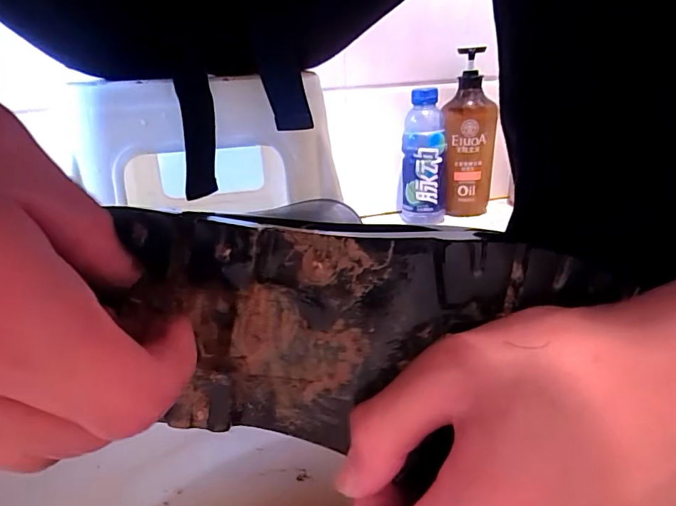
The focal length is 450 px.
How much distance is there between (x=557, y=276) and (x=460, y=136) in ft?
2.014

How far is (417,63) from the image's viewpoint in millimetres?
747

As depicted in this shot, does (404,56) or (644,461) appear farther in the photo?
(404,56)

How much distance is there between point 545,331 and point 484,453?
0.039 metres

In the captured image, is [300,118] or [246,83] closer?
[300,118]

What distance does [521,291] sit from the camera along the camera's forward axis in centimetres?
15.5

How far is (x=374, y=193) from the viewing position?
2.706 ft

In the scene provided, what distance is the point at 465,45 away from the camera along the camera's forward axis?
70.2cm

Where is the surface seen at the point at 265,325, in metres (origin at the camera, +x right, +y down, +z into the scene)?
(-0.025, 0.025, 0.157)

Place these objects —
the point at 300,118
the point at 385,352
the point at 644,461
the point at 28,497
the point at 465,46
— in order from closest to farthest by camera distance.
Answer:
the point at 644,461, the point at 385,352, the point at 28,497, the point at 300,118, the point at 465,46

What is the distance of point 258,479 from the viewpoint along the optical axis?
9.98 inches

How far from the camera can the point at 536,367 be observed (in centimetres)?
12.5

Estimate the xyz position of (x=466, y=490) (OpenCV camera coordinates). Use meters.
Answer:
(0.033, 0.060, 0.113)

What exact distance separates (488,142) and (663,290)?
647 mm

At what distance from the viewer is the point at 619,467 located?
111 mm

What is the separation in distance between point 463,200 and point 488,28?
0.828 feet

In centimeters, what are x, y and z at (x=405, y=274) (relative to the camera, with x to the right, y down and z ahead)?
(2.3, 0.8, 15.7)

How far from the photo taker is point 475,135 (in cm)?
72.3

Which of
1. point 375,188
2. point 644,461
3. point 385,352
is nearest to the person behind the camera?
point 644,461

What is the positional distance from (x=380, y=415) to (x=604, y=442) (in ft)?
0.192

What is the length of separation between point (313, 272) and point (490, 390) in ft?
0.227

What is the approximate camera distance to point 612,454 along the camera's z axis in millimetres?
112

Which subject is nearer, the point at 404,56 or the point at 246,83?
the point at 246,83
